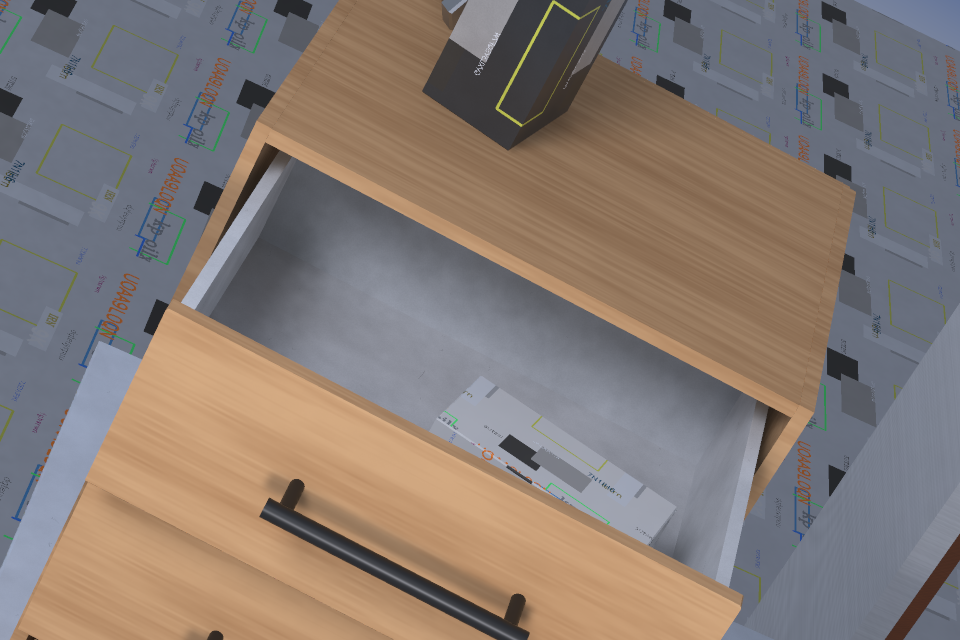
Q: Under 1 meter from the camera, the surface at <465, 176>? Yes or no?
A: No.
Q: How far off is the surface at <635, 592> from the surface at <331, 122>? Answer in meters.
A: Going straight from the surface at <331, 122> to the surface at <635, 592> covers 0.35 meters.
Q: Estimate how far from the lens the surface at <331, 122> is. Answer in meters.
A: Looking through the camera, the surface at <331, 122> is about 1.55 meters away.
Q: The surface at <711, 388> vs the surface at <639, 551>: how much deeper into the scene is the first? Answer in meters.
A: The surface at <711, 388> is farther from the camera than the surface at <639, 551> by 0.29 meters.
